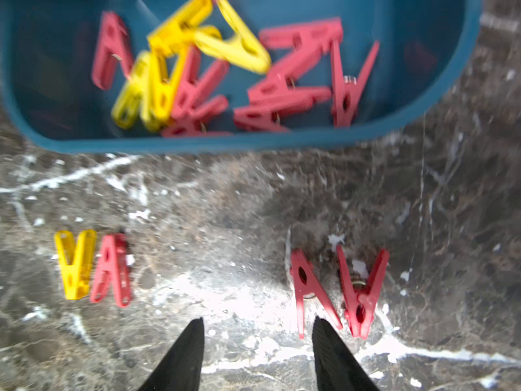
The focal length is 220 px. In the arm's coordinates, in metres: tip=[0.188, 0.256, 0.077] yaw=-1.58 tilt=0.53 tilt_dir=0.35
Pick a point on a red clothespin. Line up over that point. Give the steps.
Red clothespin: pixel (361, 297)
Going straight down, the gripper lands at: (277, 277)
Offset right in the image ≈ 0.056 m
Offset up in the image ≈ -0.005 m
Image right, in the arm's axes = (cos(yaw), sin(yaw)) = (cos(-1.58), sin(-1.58)) = (-0.009, -1.000)
Image up, in the arm's axes = (-sin(yaw), cos(yaw)) = (1.000, -0.009)
Move = offset right * image right + offset up * image up = 0.056 * (-0.009, -1.000) + (-0.005) * (1.000, -0.009) = (-0.006, -0.056) m
New position = tip + move = (0.188, 0.256) + (-0.006, -0.056) = (0.182, 0.200) m
Length of the move = sqrt((-0.006)^2 + (-0.056)^2) = 0.056 m
Lined up before moving (within 0.02 m)? 0.056 >= 0.02, so no
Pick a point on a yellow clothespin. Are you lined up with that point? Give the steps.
Yellow clothespin: pixel (74, 253)
Going straight down, the gripper lands at: (277, 277)
Offset right in the image ≈ -0.179 m
Offset up in the image ≈ 0.010 m
Image right, in the arm's axes = (cos(yaw), sin(yaw)) = (cos(-1.58), sin(-1.58)) = (-0.009, -1.000)
Image up, in the arm's axes = (-sin(yaw), cos(yaw)) = (1.000, -0.009)
Move = offset right * image right + offset up * image up = -0.179 * (-0.009, -1.000) + 0.010 * (1.000, -0.009) = (0.012, 0.179) m
New position = tip + move = (0.188, 0.256) + (0.012, 0.179) = (0.200, 0.435) m
Length of the move = sqrt(0.012^2 + 0.179^2) = 0.179 m
Lined up (within 0.02 m)? 0.179 >= 0.02, so no
